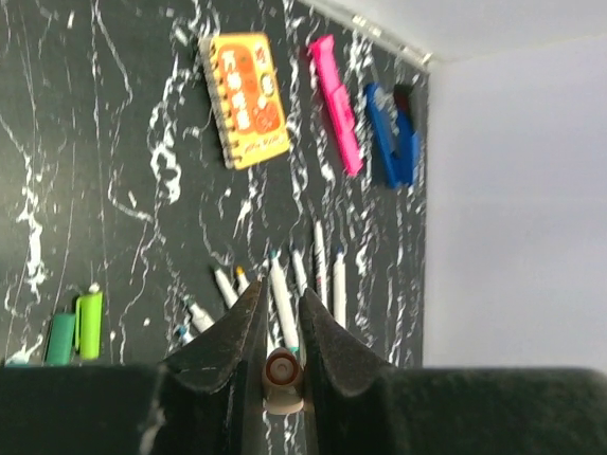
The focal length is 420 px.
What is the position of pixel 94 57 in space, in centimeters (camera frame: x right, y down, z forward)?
(-13.2, -10.8, 25.9)

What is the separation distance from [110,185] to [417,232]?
548 mm

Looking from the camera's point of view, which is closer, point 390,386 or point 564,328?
point 390,386

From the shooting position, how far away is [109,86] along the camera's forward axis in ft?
0.876

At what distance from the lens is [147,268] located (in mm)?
294

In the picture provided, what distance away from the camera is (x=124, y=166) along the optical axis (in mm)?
278

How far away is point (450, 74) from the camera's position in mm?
752

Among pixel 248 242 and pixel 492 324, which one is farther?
pixel 492 324

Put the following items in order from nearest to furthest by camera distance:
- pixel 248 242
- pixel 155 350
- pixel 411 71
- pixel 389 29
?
pixel 155 350
pixel 248 242
pixel 389 29
pixel 411 71

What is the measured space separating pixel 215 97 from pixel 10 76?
0.144 metres

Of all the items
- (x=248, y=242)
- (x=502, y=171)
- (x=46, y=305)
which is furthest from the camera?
(x=502, y=171)

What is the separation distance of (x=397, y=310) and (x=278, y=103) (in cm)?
40.5

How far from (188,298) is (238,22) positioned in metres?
0.238

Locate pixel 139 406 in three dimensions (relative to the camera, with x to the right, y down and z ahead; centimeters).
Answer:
(-1.3, 1.5, 3.3)

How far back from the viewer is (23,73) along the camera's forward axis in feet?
0.743

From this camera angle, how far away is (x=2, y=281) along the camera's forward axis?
0.220 meters

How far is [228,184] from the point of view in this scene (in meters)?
0.356

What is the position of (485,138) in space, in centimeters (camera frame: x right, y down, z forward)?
(31.0, -15.2, 72.1)

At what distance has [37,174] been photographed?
0.766 feet

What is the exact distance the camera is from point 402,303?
2.199 feet

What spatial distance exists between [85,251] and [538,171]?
0.674 m

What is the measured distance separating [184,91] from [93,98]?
0.244 ft

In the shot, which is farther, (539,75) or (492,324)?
(492,324)
